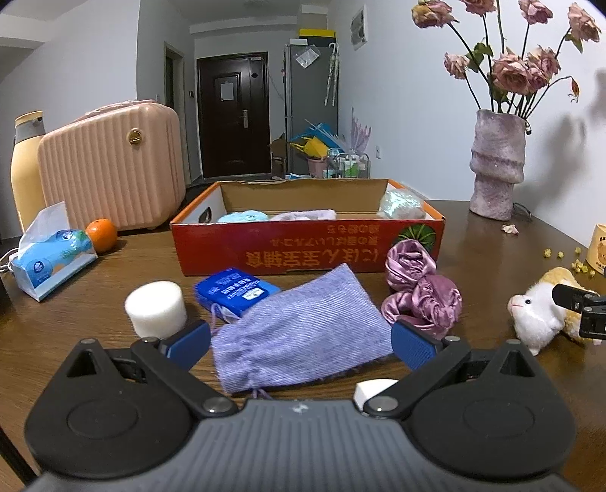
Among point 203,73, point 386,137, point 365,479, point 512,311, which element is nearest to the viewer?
point 365,479

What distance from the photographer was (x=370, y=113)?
1822 millimetres

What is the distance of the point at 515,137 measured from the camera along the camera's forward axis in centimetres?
42.4

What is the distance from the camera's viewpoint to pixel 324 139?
2.390 meters

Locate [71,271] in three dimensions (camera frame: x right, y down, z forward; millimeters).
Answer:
(-343, 27, 318)

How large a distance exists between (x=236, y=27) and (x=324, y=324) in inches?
193.83

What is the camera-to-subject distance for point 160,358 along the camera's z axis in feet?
0.259

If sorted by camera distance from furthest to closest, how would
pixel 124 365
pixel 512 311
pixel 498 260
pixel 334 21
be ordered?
pixel 334 21, pixel 498 260, pixel 512 311, pixel 124 365

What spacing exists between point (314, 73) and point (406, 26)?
1657 millimetres

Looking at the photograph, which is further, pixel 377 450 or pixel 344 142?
pixel 344 142

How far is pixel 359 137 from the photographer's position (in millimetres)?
2142

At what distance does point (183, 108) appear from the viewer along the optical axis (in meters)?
3.384

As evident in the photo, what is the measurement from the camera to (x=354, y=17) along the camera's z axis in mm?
1711

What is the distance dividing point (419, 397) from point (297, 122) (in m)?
3.022

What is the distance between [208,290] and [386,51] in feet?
5.906

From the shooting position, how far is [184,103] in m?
3.375

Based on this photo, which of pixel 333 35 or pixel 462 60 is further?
pixel 333 35

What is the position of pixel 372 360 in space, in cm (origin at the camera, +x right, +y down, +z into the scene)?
(5.4, 8.1, 19.9)

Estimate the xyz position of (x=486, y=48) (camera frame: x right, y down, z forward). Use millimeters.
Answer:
(320, -354, 311)

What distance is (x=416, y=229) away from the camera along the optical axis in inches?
12.17

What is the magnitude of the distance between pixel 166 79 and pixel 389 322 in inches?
149.85

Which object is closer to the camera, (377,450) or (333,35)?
(377,450)

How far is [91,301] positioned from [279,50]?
4.790 meters
